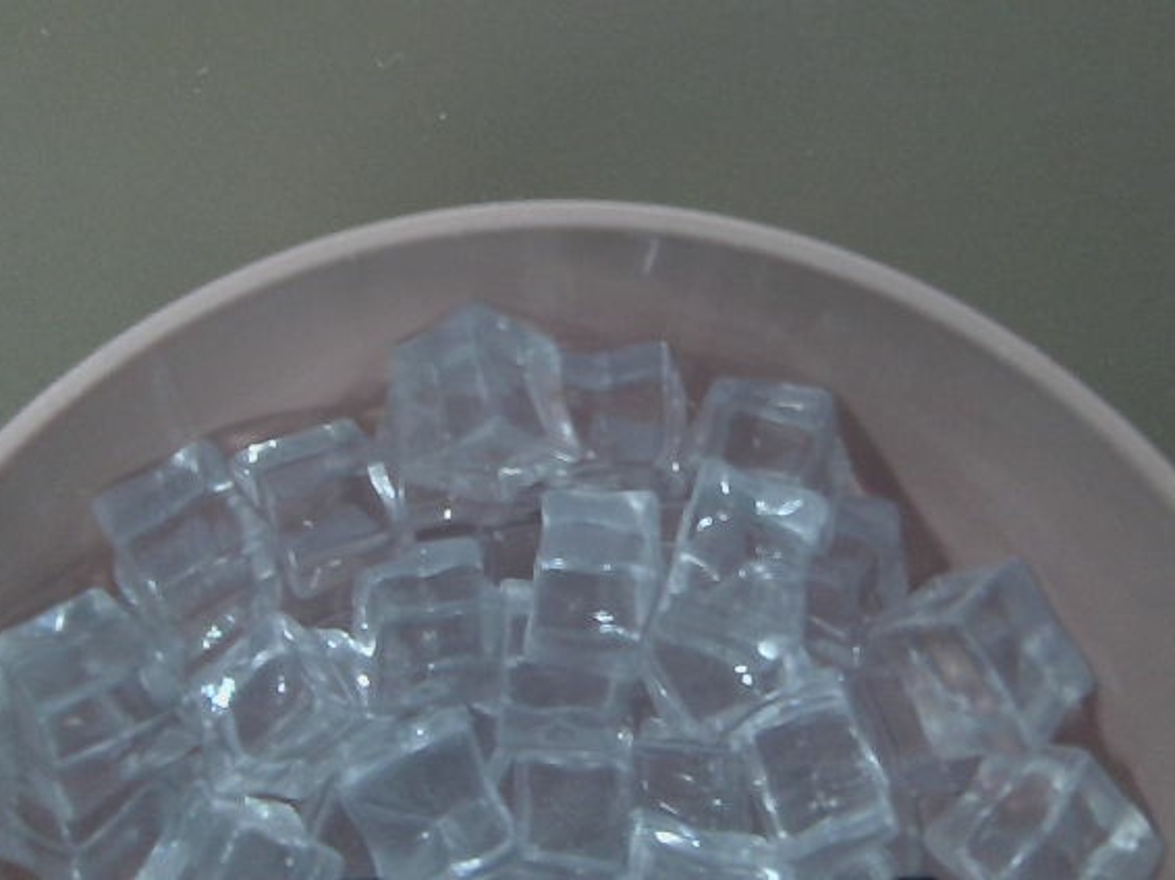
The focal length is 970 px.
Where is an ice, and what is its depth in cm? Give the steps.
Pixel: (1045, 816)
Edges: (941, 813), (1140, 813)
Size in the image = 1140 − 941 = 199 px
Physical size ≈ 3.0 cm
Distance = focal length × physical size ÷ size in the image = 970 × 3.0 ÷ 199 = 14.6 cm
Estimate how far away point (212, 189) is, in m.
0.229
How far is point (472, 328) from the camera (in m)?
0.150
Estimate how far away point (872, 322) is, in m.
0.132
